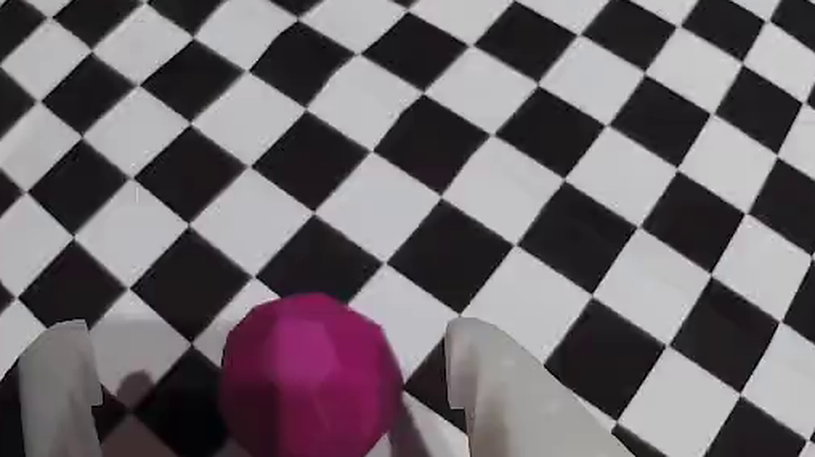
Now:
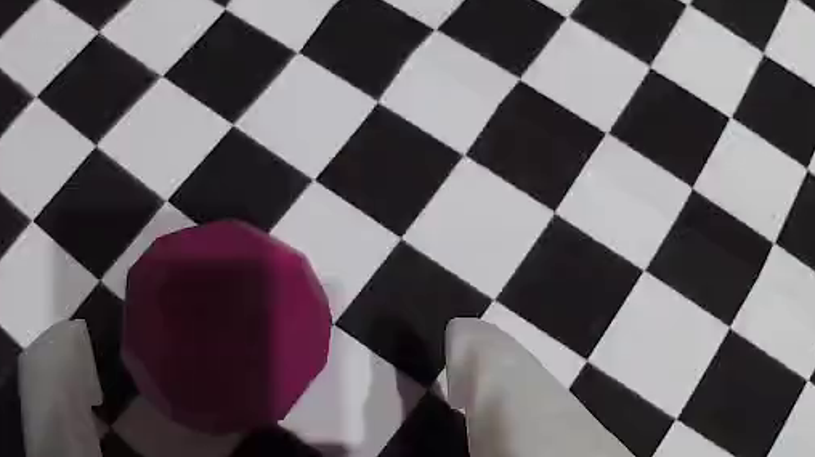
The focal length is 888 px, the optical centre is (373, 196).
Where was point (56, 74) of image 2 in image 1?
[151, 159]
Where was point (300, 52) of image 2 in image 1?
[374, 151]
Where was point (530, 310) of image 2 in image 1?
[570, 378]
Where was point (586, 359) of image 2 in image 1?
[616, 421]
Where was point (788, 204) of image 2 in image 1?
[794, 289]
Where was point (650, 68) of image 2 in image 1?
[677, 170]
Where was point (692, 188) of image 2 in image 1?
[710, 275]
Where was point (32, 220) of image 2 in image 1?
[129, 288]
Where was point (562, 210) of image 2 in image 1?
[598, 294]
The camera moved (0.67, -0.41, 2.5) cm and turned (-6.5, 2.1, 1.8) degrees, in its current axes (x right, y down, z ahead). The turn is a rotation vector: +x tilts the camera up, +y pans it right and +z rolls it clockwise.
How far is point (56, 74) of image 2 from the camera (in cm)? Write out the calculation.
Same point in image 1: (151, 159)
Lens distortion: too large to triangulate
Depth by eye ≈ 17.9 cm
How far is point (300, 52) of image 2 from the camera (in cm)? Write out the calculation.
Same point in image 1: (374, 151)
Lens distortion: small
Corrected for the turn = (374, 151) rotated by (6.5, -2.1, -1.8) degrees = (338, 49)
Shift in x = 338 − 300 = 38 px
Pixels from centre = 338 − 373 = -35 px
Depth = (focal length × move right − pixels from centre × move ahead) / shift = (888 × 0.67 − (-35) × 2.5) / 38 = (594.96 − (-87.5)) / 38 = 682.46 / 38 = 18.0 cm
